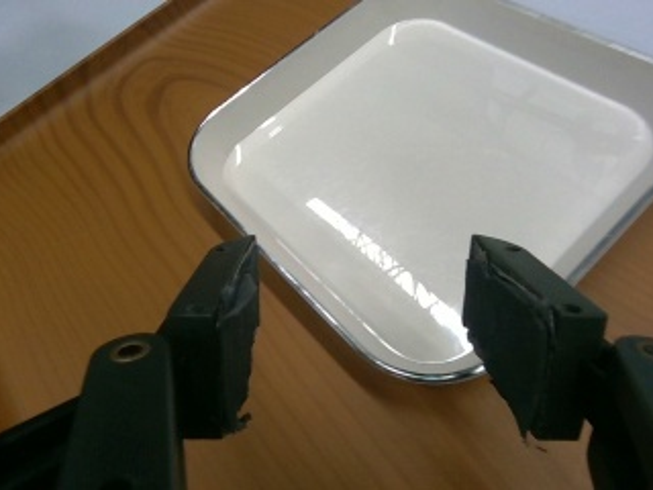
The camera is separated from point (x=133, y=145) by twenty-two centimetres.
In this image, the depth of point (x=111, y=317) is roughly eighteen centimetres.
The distance from the camera to point (x=596, y=23) comes out to twenty centimetres.
The range from the camera to point (x=629, y=148) is sixteen centimetres.
The distance from point (x=133, y=145) to point (x=111, y=317) is nine centimetres.
The distance of point (x=613, y=125) from point (x=596, y=23) is about six centimetres.
